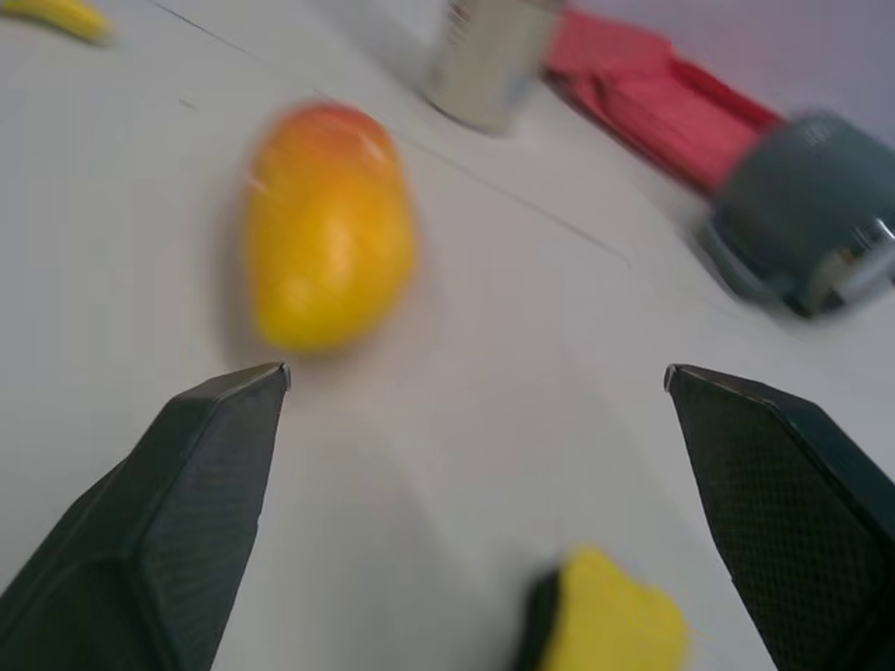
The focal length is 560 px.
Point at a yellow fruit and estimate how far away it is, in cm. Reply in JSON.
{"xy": [330, 229], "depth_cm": 16.5}
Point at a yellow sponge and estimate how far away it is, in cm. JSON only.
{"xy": [617, 622], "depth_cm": 13.3}
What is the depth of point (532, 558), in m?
0.157
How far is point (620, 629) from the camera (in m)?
0.132
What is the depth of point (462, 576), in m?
0.148
